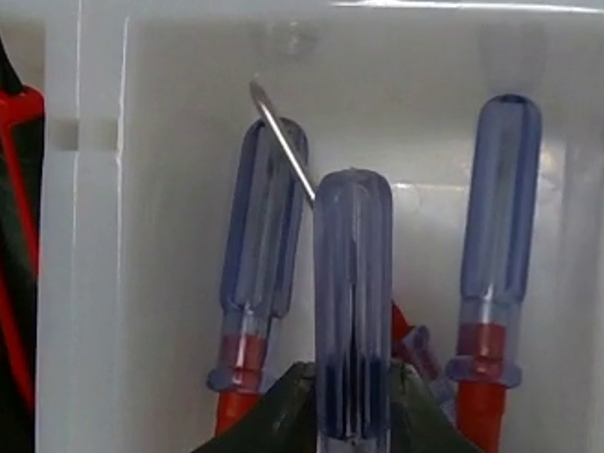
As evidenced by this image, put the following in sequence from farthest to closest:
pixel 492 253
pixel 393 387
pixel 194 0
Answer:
pixel 492 253
pixel 194 0
pixel 393 387

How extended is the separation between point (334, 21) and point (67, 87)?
6.0 cm

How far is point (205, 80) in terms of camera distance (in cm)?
18.0

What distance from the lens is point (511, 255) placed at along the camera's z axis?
191 mm

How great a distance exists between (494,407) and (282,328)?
77 millimetres

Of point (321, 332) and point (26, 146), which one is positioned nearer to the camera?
point (321, 332)

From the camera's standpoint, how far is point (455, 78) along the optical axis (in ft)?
0.591

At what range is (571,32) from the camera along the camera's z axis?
14.2 cm

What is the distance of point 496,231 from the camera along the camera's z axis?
0.634 ft

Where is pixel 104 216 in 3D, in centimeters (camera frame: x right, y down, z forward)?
(-4.2, -0.2, 16.2)

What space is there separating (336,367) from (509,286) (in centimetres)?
7.3

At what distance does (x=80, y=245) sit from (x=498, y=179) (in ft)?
0.355

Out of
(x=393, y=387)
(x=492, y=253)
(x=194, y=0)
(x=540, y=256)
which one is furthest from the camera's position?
(x=540, y=256)

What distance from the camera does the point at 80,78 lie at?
165 mm

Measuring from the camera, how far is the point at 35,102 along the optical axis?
0.174 metres

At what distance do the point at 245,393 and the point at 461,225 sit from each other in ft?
0.271

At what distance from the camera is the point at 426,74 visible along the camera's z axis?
18.1cm

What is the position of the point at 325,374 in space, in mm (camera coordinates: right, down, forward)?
(4, 29, 137)

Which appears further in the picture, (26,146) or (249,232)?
(249,232)

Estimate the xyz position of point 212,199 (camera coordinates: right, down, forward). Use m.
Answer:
(-0.024, -0.007, 0.205)

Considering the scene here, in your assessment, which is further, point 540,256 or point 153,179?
point 540,256

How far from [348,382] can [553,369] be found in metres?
0.080

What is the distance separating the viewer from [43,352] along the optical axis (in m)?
0.165
